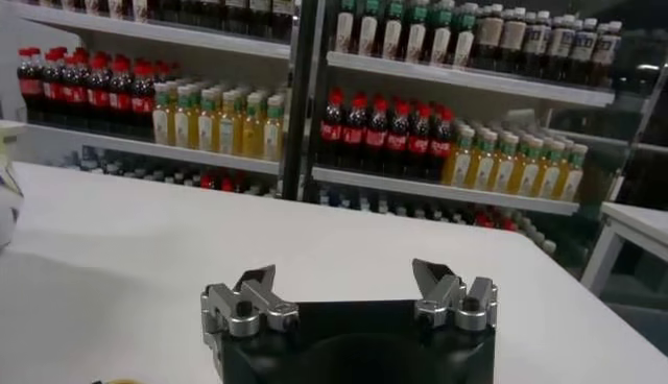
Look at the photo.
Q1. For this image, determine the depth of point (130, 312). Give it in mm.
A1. Roughly 331 millimeters from the viewpoint.

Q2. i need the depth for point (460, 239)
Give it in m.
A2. I'd say 0.597 meters.

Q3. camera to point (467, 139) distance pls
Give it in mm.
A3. Estimated at 1093 millimeters.

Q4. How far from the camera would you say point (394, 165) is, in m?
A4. Maybe 1.130 meters.

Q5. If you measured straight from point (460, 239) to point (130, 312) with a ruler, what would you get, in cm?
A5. Around 49.2 centimeters.

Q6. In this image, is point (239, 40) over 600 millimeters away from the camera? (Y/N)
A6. Y

